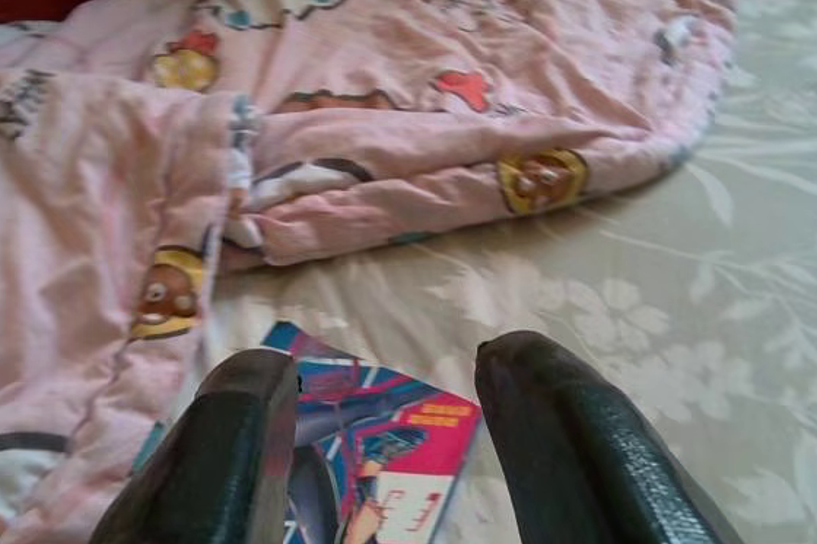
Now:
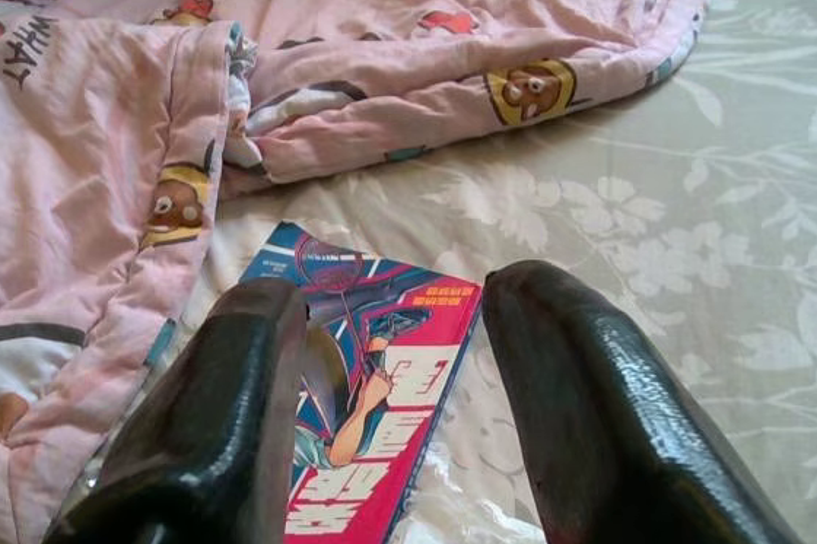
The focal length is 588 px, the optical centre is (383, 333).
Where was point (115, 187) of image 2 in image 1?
[107, 270]
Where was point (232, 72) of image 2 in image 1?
[234, 144]
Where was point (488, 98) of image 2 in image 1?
[497, 188]
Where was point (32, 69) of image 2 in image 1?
[24, 130]
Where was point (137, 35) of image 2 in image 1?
[137, 100]
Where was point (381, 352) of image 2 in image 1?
[373, 478]
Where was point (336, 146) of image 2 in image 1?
[338, 230]
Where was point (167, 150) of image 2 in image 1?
[162, 230]
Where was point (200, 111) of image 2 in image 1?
[199, 191]
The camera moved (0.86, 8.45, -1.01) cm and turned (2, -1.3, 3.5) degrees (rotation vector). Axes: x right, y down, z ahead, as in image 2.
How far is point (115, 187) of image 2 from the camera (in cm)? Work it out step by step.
In image 1: (107, 270)
Lens distortion: small
Corrected for the turn = (107, 270) rotated by (-2, 1.3, -3.5) degrees = (121, 308)
Shift in y = 308 − 187 = 121 px
Pixels from centre = 308 − 333 = -25 px
Depth = (focal length × move down − pixels from centre × move ahead) / shift = (588 × 8.45 − (-25) × (-1.01)) / 121 = (4968.6 − 25.25) / 121 = 4943.35 / 121 = 40.9 cm
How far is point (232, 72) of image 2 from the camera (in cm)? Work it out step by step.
In image 1: (234, 144)
Lens distortion: small
Corrected for the turn = (234, 144) rotated by (-2, 1.3, -3.5) degrees = (239, 176)
Shift in y = 176 − 72 = 104 px
Pixels from centre = 176 − 333 = -157 px
Depth = (focal length × move down − pixels from centre × move ahead) / shift = (588 × 8.45 − (-157) × (-1.01)) / 104 = (4968.6 − 158.57) / 104 = 4810.03 / 104 = 46.3 cm
